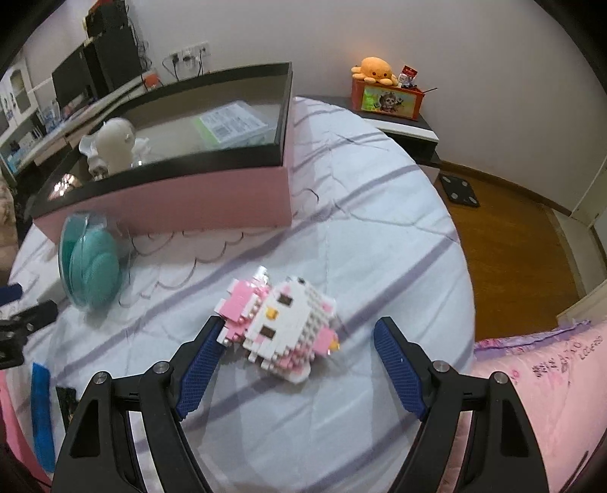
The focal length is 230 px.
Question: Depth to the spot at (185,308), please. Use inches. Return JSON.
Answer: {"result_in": 4.7}

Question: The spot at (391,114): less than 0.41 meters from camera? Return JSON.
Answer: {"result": false}

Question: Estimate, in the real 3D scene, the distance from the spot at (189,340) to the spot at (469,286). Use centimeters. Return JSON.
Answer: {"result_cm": 17.3}

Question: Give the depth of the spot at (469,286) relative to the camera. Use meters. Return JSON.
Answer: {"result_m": 0.124}

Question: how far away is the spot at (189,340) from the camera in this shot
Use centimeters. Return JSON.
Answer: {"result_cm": 11.0}

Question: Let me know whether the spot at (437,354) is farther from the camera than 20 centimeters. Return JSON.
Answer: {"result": false}

